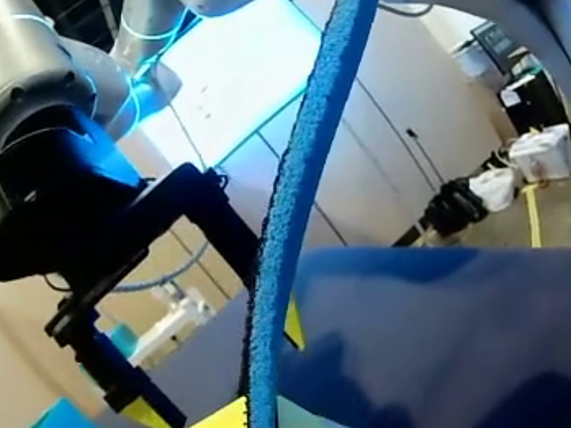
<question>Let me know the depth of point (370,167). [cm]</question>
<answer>224.3 cm.</answer>
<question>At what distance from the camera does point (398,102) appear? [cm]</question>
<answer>231.1 cm.</answer>
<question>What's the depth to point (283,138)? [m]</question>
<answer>2.099 m.</answer>
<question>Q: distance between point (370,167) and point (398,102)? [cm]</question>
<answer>56.4 cm.</answer>
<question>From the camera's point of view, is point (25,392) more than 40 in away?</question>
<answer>Yes.</answer>
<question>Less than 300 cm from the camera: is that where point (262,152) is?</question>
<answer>Yes.</answer>
